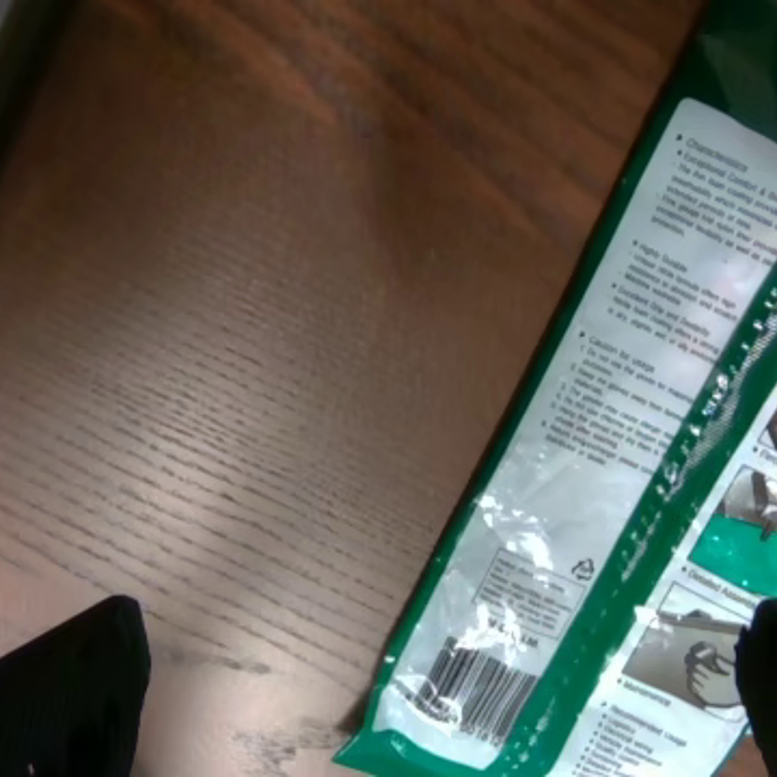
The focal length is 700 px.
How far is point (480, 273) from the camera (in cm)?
23.1
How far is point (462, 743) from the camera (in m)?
0.255
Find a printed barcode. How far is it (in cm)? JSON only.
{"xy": [473, 691], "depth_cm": 25.1}
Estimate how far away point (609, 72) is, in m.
0.221
